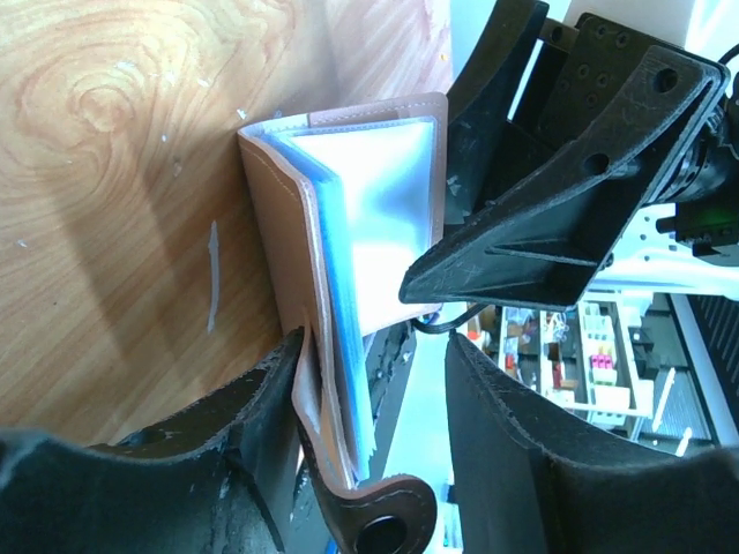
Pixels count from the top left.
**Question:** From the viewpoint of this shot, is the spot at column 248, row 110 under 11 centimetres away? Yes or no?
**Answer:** no

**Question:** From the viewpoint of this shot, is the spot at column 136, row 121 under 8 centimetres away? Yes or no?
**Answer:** no

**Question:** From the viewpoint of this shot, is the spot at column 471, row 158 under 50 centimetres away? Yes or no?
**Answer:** yes

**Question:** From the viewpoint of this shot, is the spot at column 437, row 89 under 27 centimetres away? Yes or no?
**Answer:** no

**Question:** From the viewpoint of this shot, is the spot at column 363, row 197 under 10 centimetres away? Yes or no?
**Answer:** no

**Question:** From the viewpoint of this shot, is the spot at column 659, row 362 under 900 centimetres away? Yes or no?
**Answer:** yes

